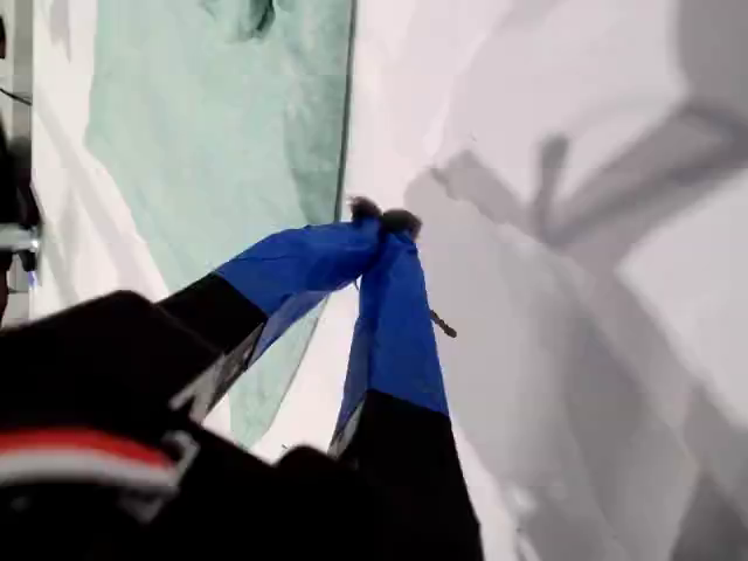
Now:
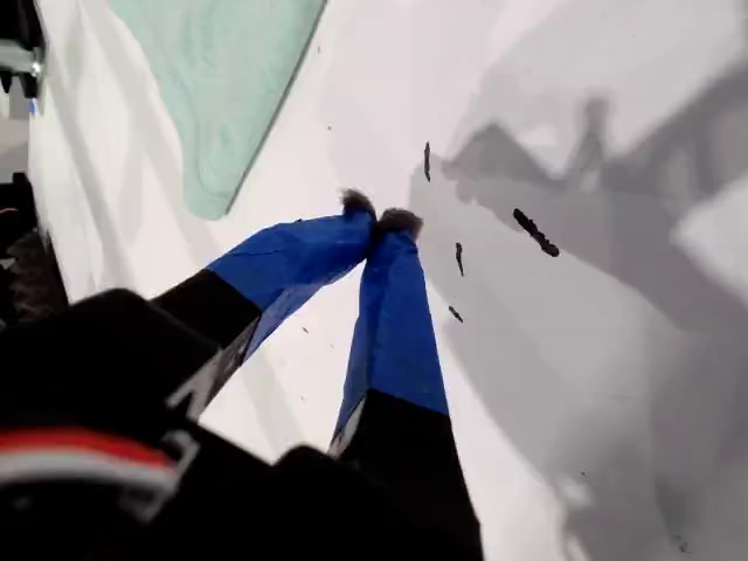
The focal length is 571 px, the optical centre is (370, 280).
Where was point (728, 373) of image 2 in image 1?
[594, 388]
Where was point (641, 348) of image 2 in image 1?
[534, 382]
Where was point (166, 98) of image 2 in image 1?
[153, 251]
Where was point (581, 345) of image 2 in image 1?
[494, 390]
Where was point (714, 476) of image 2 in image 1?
[607, 477]
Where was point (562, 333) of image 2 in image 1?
[480, 383]
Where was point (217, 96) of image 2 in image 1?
[196, 242]
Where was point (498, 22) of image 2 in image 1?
[395, 160]
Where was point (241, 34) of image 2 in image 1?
[212, 192]
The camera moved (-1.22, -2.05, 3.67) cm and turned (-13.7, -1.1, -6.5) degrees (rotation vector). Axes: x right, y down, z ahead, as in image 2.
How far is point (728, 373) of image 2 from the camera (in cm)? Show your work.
Same point in image 1: (594, 388)
Lens distortion: small
Without the rotation = (594, 388) rotated by (13.7, 1.1, 6.5) degrees = (596, 276)
Disparity in x = 596 − 728 = -132 px
Pixels from centre = 596 − 370 = 226 px
Depth = (focal length × move right − pixels from centre × move ahead) / disparity = (571 × (-1.22) − 226 × 3.67) / (-132) = (-696.62 − 829.42) / (-132) = -1526.04 / (-132) = 11.6 cm
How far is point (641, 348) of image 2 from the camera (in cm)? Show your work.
Same point in image 1: (534, 382)
Lens distortion: small
Without the rotation = (534, 382) rotated by (13.7, 1.1, 6.5) degrees = (538, 263)
Disparity in x = 538 − 641 = -103 px
Pixels from centre = 538 − 370 = 168 px
Depth = (focal length × move right − pixels from centre × move ahead) / disparity = (571 × (-1.22) − 168 × 3.67) / (-103) = (-696.62 − 616.56) / (-103) = -1313.18 / (-103) = 12.7 cm
